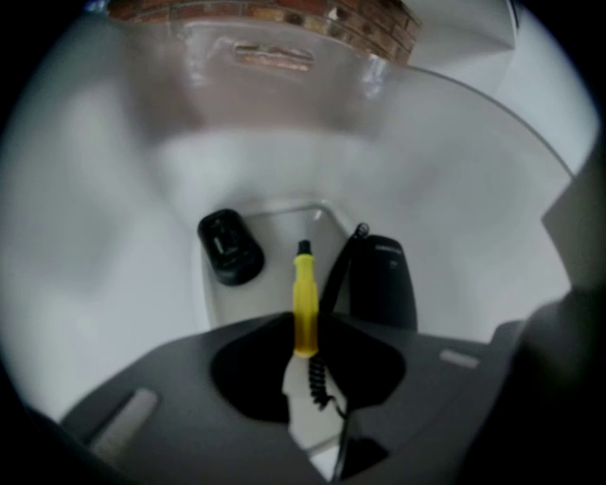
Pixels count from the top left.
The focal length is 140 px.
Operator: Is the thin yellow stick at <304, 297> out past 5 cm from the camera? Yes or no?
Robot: yes
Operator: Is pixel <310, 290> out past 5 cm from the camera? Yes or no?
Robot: yes
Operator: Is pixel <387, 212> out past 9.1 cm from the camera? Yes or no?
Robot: yes
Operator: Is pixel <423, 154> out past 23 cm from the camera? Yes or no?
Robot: no
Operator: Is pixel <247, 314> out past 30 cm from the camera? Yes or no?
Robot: no
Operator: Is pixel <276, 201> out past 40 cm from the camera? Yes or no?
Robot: no
